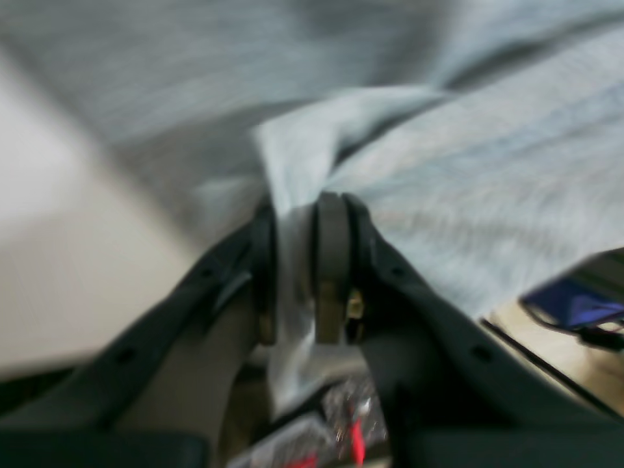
Operator: camera to point 558,27 distance pls
Robot: Roughly 13.5 centimetres.
Operator: Find out if point 294,158 is farther than 20 centimetres from the camera
Robot: No.
Operator: which one is more distant point 351,446 or point 111,164
Robot: Point 351,446.
Operator: Is point 65,35 nearer to the point the photo was taken from than point 24,319?
Robot: Yes.
Operator: What's the depth of point 234,121 in this frame?
Robot: Roughly 11.8 centimetres.
Operator: Give the 3D distance separating point 111,164 and point 24,319.
Robot: Roughly 7.0 centimetres.
